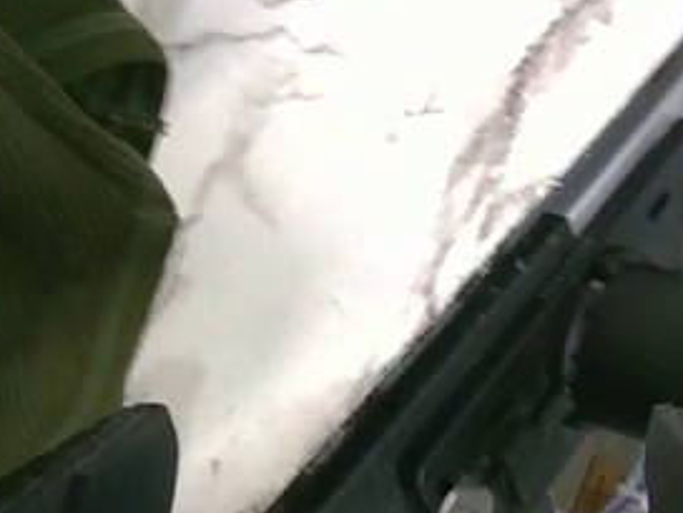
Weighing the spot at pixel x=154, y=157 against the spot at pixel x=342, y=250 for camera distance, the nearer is the spot at pixel x=154, y=157.
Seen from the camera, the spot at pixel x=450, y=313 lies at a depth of 307 millimeters.
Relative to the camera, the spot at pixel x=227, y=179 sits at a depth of 232 millimeters.
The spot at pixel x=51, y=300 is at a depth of 178 millimeters.
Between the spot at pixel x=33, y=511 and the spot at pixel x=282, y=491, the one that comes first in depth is the spot at pixel x=33, y=511.
